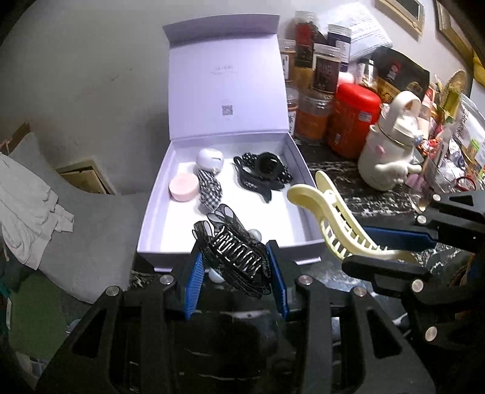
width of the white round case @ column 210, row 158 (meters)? 0.047 m.
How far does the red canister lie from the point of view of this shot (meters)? 0.289 m.
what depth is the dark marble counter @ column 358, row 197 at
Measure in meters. 0.287 m.
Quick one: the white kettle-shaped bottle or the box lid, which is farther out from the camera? The box lid.
